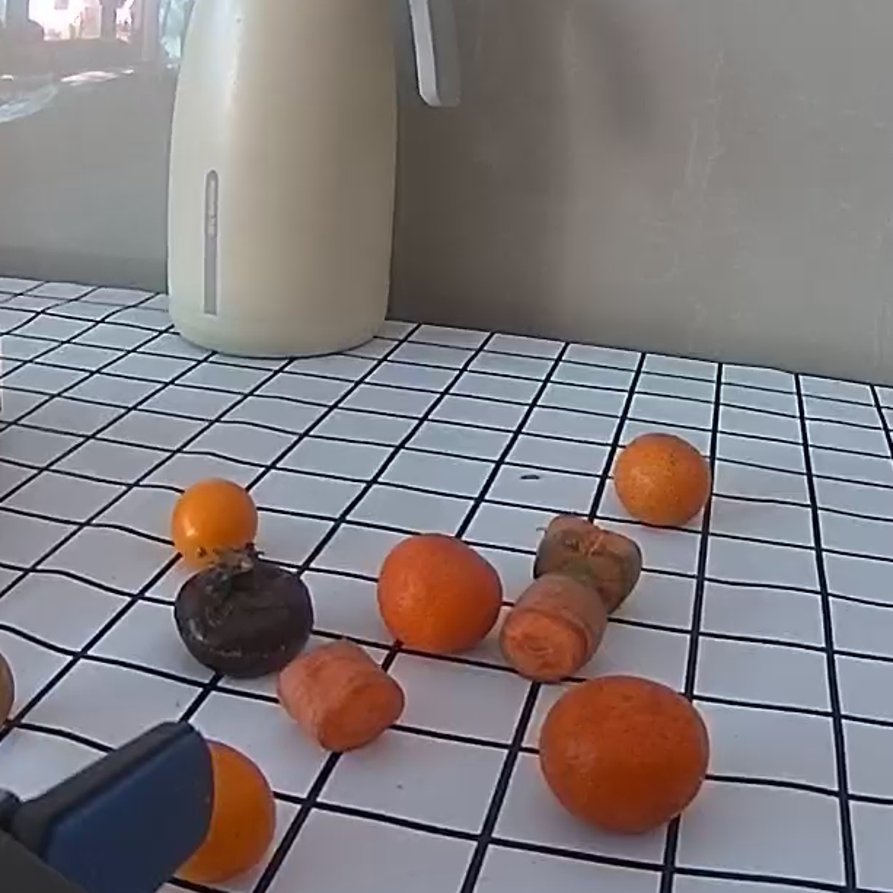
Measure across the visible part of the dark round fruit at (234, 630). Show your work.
Physical size ≈ 3.8 cm
Endpoints: (212, 669), (273, 563)
Size in pixels = √((273 − 212)² + (669 − 563)²) = 122 px
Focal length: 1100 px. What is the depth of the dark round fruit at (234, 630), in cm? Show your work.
Distance = focal length × physical size / size in pixels = 1100 × 3.8 / 122 = 34.3 cm
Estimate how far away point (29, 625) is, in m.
0.34
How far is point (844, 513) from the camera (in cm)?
48.6
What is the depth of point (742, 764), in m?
0.31
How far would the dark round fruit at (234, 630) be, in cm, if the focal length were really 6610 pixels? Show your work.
Distance = focal length × physical size / size in pixels = 6610 × 3.8 / 122 = 205.9 cm
